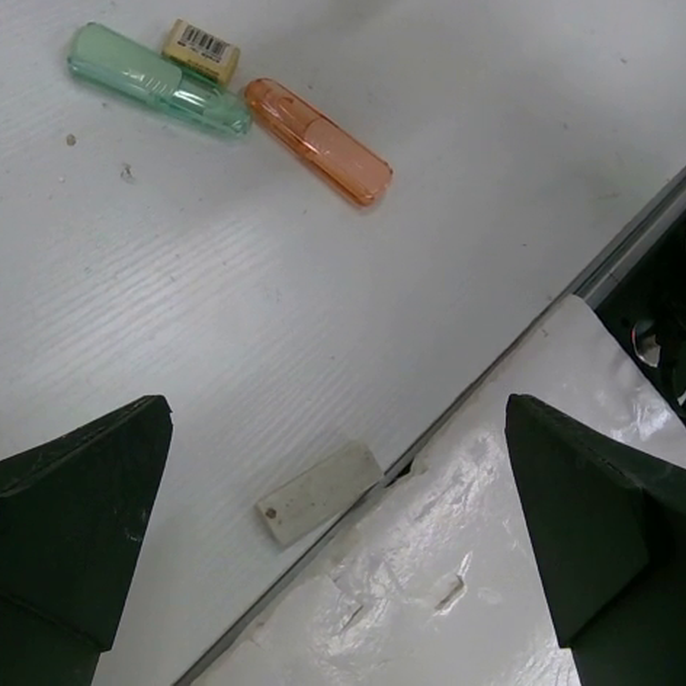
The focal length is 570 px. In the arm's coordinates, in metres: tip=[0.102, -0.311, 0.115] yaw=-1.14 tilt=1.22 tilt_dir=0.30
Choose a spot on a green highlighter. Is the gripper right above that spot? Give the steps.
Green highlighter: pixel (105, 57)
Where the gripper would land: (260, 453)
Gap right in the picture ≈ -0.082 m
Gap up in the picture ≈ 0.172 m
Picture right, in the arm's axes = (cos(yaw), sin(yaw)) = (cos(-1.14), sin(-1.14)) = (0.418, -0.909)
Picture up, in the arm's axes = (-sin(yaw), cos(yaw)) = (0.909, 0.418)
Move = gap right * picture right + gap up * picture up = -0.082 * (0.418, -0.909) + 0.172 * (0.909, 0.418) = (0.122, 0.146) m
New position = tip + move = (0.102, -0.311) + (0.122, 0.146) = (0.224, -0.165) m
Distance to move = sqrt(0.122^2 + 0.146^2) = 0.190 m
Lined up (within 0.02 m)? 0.190 >= 0.02, so no
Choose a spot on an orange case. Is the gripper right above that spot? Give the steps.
Orange case: pixel (308, 132)
Where the gripper would land: (260, 453)
Gap right in the picture ≈ 0.015 m
Gap up in the picture ≈ 0.156 m
Picture right, in the arm's axes = (cos(yaw), sin(yaw)) = (cos(-1.14), sin(-1.14)) = (0.418, -0.909)
Picture up, in the arm's axes = (-sin(yaw), cos(yaw)) = (0.909, 0.418)
Move = gap right * picture right + gap up * picture up = 0.015 * (0.418, -0.909) + 0.156 * (0.909, 0.418) = (0.148, 0.052) m
New position = tip + move = (0.102, -0.311) + (0.148, 0.052) = (0.250, -0.259) m
Distance to move = sqrt(0.148^2 + 0.052^2) = 0.157 m
Lined up (within 0.02 m)? 0.157 >= 0.02, so no
